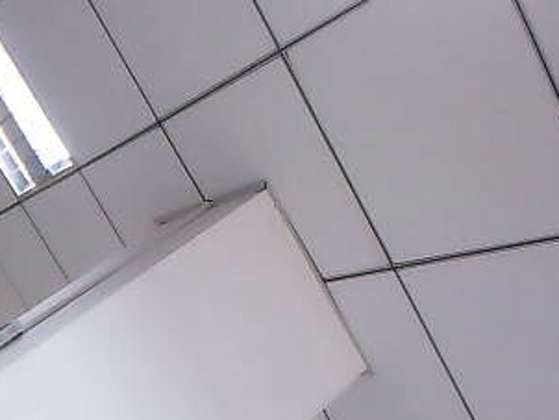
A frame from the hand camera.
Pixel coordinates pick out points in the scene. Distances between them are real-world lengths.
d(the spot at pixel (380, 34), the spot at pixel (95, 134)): 111 cm
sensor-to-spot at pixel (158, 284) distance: 189 cm
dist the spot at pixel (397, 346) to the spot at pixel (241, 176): 58 cm
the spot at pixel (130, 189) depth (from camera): 252 cm
